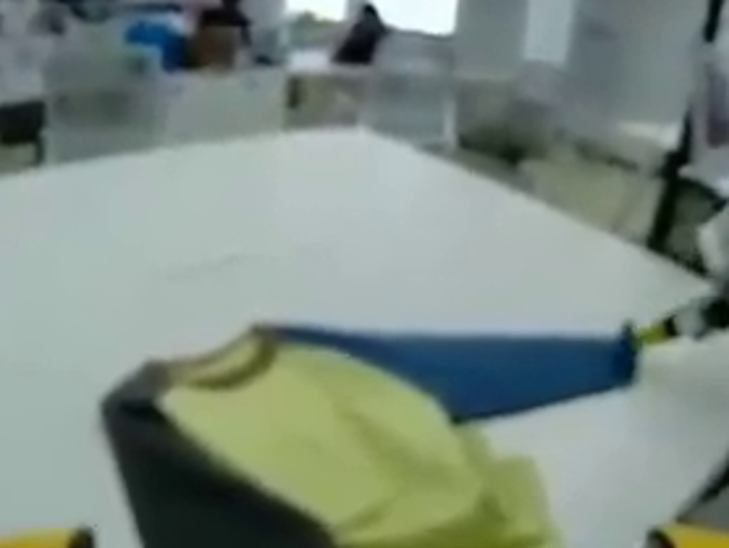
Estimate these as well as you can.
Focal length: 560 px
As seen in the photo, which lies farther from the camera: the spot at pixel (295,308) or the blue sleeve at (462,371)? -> The spot at pixel (295,308).
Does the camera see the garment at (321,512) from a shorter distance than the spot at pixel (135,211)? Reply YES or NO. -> YES.
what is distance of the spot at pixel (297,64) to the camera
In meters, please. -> Approx. 2.887 m.
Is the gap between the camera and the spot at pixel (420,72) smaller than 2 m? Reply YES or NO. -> NO.
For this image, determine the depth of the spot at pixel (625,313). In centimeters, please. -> Approx. 67.9 cm.
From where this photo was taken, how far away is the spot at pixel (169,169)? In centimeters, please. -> Approx. 103.7 cm.
